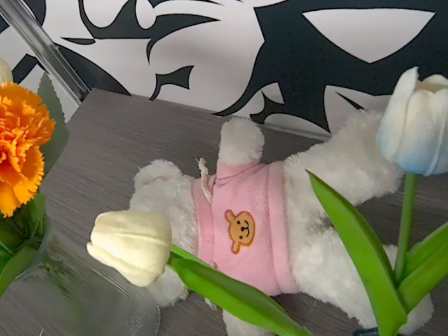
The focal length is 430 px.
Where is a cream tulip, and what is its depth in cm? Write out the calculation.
Pixel: (132, 235)
Edge pixels: (93, 229), (169, 256)
Span in pixels = sqrt((169 - 93)^2 + (256 - 229)^2) = 81 px
Physical span ≈ 4.1 cm
Depth = focal length * physical span / span in pixels = 430 * 4.1 / 81 = 21.8 cm
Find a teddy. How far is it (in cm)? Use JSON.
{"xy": [246, 216], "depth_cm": 41.6}
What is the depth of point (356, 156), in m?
0.37
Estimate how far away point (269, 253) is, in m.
0.40
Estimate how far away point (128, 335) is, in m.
0.46
